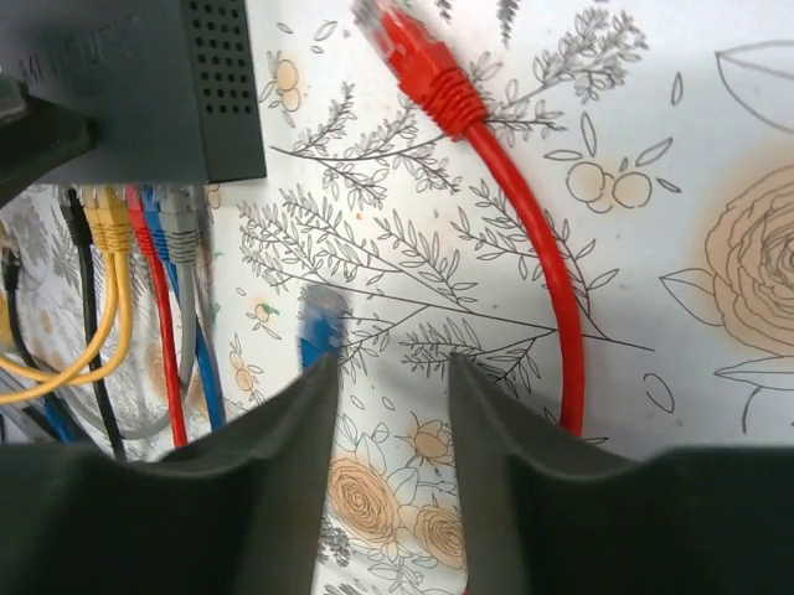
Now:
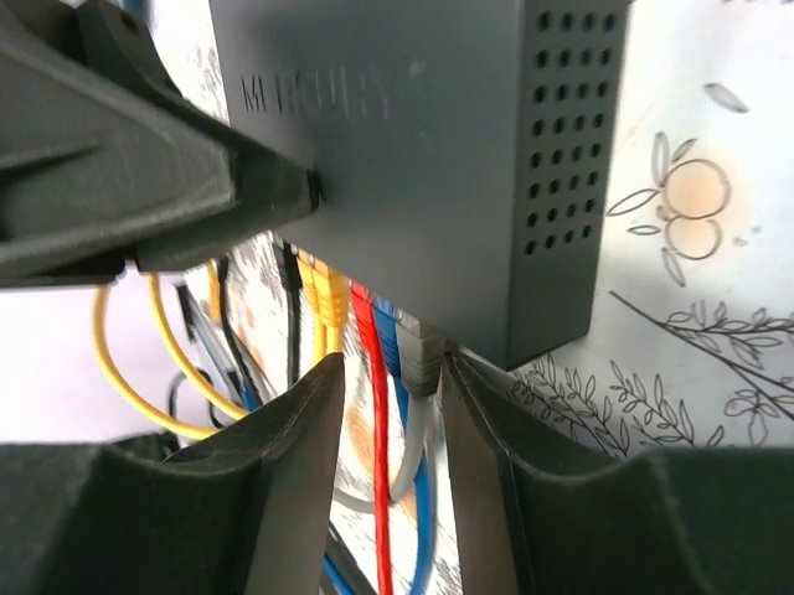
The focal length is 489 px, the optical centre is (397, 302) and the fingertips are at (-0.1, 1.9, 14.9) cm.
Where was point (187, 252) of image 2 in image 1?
out of view
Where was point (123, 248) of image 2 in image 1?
out of view
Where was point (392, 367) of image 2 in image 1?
[163, 253]
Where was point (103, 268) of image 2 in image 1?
out of view
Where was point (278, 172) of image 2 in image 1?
[60, 117]
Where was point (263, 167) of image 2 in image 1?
[47, 114]
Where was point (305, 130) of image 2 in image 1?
[79, 88]
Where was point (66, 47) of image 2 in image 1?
out of view
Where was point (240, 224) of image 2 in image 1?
[31, 159]
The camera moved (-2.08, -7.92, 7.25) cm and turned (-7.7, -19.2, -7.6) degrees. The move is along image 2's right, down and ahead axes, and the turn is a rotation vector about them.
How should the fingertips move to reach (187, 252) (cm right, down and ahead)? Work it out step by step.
Match in image 1: out of view, so can't triangulate
Estimated depth ≈ 16.0 cm
Right of the camera = (x - centre x) × depth / focal length = (187 - 397) × 16.0 / 489 = -6.9 cm
Down from the camera = (y - centre y) × depth / focal length = (252 - 302) × 16.0 / 489 = -1.6 cm
From the fingertips = (right, down, depth) - fingertips = (-6.9, -1.6, 16.0) - (-0.1, 1.9, 14.9) = (-6.8, -3.5, 1.1) cm
Between the fingers? no
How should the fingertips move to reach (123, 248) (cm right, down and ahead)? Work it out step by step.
Match in image 1: out of view, so can't triangulate
Estimated depth ≈ 17.0 cm
Right of the camera = (x - centre x) × depth / focal length = (123 - 397) × 17.0 / 489 = -9.5 cm
Down from the camera = (y - centre y) × depth / focal length = (248 - 302) × 17.0 / 489 = -1.9 cm
From the fingertips = (right, down, depth) - fingertips = (-9.5, -1.9, 17.0) - (-0.1, 1.9, 14.9) = (-9.4, -3.8, 2.1) cm
Between the fingers? no
